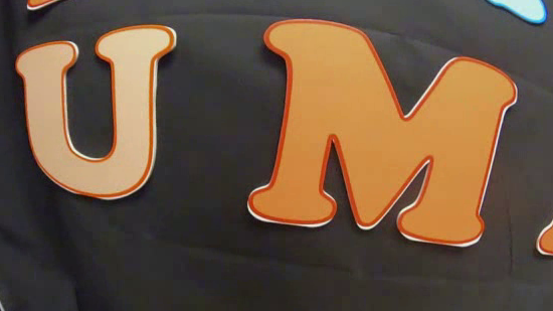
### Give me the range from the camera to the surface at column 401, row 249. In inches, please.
about 16.6 in

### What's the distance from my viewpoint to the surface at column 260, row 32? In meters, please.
about 0.385 m

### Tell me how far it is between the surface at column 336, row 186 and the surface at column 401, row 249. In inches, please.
about 5.7 in

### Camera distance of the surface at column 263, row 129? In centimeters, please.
about 40.4 cm

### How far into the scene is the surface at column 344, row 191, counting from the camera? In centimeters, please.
about 41.2 cm

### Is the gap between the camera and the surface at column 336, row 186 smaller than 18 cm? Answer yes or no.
no

